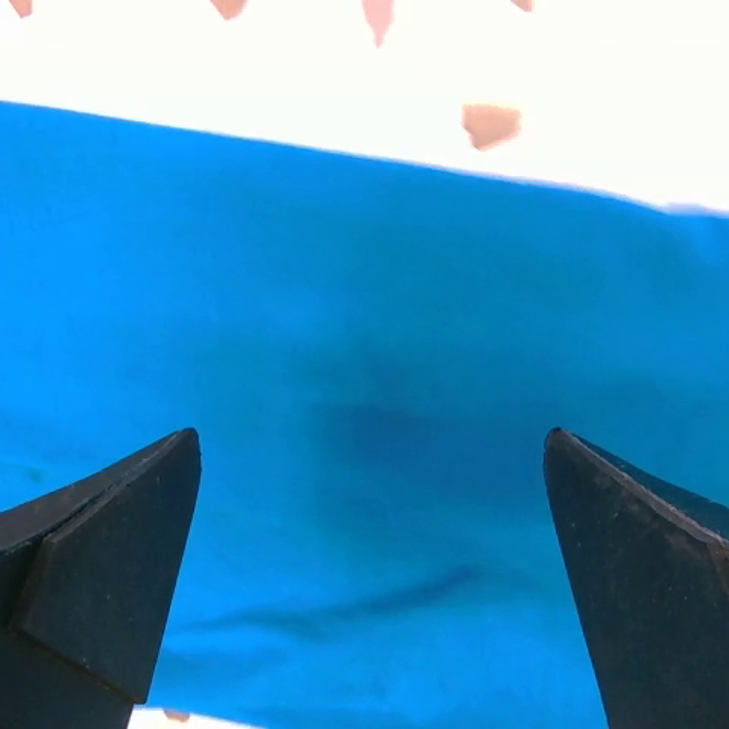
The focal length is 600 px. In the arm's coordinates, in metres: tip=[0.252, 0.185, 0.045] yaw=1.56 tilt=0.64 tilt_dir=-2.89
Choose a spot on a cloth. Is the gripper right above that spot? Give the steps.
Cloth: pixel (372, 333)
Spot straight below the gripper: (394, 402)
Offset right in the image ~ -0.006 m
Offset up in the image ~ 0.022 m
Image right, in the arm's axes = (cos(yaw), sin(yaw)) = (cos(1.56), sin(1.56)) = (0.011, 1.000)
Image up, in the arm's axes = (-sin(yaw), cos(yaw)) = (-1.000, 0.011)
Move = offset right * image right + offset up * image up = -0.006 * (0.011, 1.000) + 0.022 * (-1.000, 0.011) = (-0.022, -0.006) m
Goal = tip + move = (0.252, 0.185) + (-0.022, -0.006) = (0.230, 0.179) m
Length of the move = sqrt((-0.022)**2 + (-0.006)**2) = 0.023 m
Lined up (within 0.02 m)? 0.023 >= 0.02, so no
